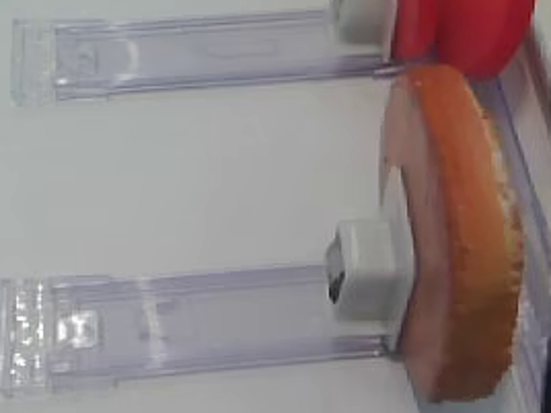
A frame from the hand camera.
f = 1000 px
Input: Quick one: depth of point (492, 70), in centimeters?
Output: 35.5 centimeters.
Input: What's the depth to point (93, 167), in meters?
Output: 0.367 meters.
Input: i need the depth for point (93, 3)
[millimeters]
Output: 407 millimeters.
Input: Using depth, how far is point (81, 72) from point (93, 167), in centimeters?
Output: 4.4 centimeters.
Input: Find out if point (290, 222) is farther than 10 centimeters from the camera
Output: Yes.
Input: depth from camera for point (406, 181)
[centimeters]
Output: 29.7 centimeters.
